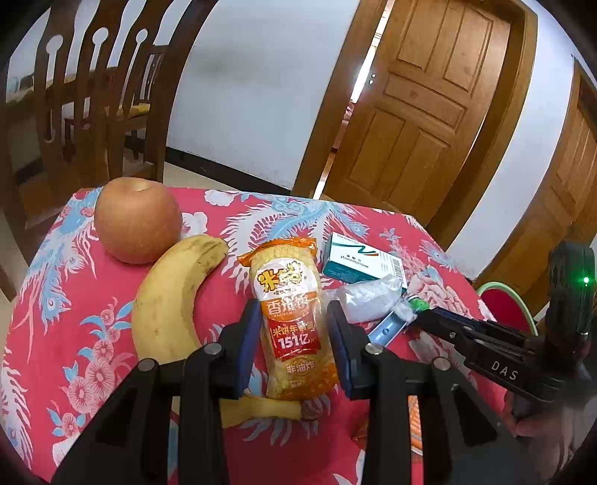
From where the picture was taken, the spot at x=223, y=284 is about 17.4 centimetres away.
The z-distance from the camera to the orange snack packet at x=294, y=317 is 11.5 centimetres.
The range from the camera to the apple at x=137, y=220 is 13.0 centimetres.
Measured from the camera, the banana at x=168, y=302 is 11.2 centimetres away.
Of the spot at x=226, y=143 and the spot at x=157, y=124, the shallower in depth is the spot at x=157, y=124.
